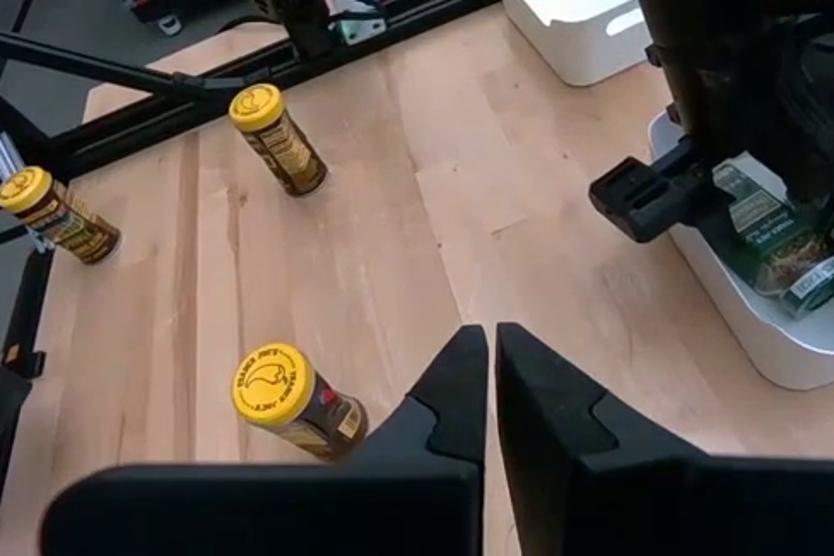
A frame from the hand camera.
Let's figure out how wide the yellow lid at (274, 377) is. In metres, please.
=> ~0.047 m.
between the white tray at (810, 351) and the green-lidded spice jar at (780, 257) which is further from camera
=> The green-lidded spice jar.
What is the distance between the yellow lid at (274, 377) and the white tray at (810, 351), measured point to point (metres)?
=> ~0.299 m.
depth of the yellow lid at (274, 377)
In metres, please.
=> ~0.328 m.
